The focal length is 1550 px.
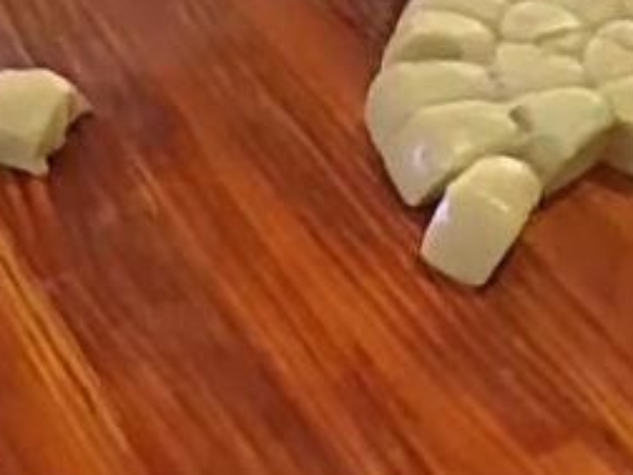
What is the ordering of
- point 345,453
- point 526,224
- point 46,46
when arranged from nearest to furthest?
point 345,453 < point 526,224 < point 46,46

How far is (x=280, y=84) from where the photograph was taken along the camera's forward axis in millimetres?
953

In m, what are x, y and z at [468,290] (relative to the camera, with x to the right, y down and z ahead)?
(0.082, 0.029, 0.839)

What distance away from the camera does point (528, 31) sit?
923 millimetres

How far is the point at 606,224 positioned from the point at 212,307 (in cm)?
23.4

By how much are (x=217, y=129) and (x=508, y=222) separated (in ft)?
0.668

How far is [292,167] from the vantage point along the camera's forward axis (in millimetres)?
900

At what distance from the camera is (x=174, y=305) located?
818 mm

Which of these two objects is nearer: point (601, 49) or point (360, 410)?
point (360, 410)

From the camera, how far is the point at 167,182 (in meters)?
0.882

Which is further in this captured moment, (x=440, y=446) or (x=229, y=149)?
(x=229, y=149)

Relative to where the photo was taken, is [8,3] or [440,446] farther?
[8,3]

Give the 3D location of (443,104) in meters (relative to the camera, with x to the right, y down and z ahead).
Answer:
(0.074, -0.077, 0.895)

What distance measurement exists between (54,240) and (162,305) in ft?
0.279

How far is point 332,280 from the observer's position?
83.9 cm

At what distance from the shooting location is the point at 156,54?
1.009 m

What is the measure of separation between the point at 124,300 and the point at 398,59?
0.754 ft

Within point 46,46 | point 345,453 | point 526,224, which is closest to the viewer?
point 345,453

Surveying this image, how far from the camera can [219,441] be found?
0.769 metres

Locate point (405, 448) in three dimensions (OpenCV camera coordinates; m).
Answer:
(0.044, 0.105, 0.772)

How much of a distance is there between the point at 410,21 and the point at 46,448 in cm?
34.4

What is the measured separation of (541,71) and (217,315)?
0.817 feet

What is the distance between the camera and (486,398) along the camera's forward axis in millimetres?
790
